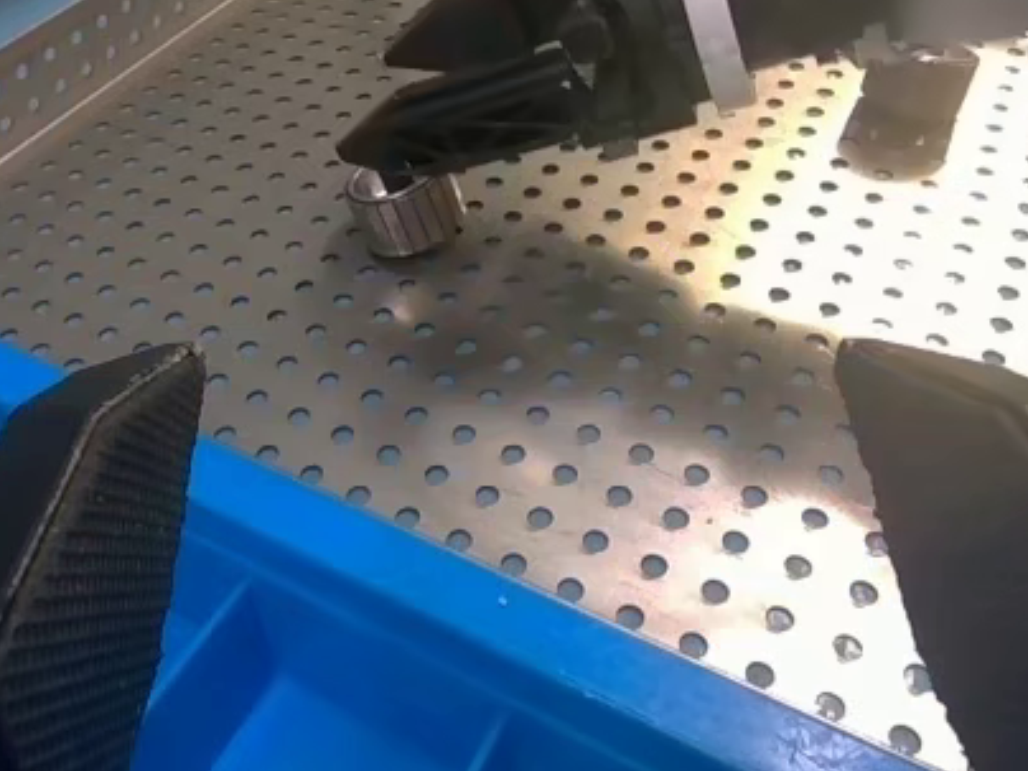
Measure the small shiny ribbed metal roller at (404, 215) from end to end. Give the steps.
Physical size ≈ 3.6 cm
Opposite edges: (352, 211), (461, 221)
Size in pixels = √((461 - 352)² + (221 - 211)²) = 109 px
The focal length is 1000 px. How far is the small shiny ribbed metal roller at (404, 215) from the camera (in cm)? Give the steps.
Depth = focal length × physical size / size in pixels = 1000 × 3.6 / 109 = 33.0 cm
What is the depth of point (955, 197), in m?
0.325
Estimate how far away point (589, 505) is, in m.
0.249
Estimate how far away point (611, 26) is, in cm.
26.3
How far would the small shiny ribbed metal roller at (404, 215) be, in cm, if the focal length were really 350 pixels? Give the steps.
Depth = focal length × physical size / size in pixels = 350 × 3.6 / 109 = 11.6 cm
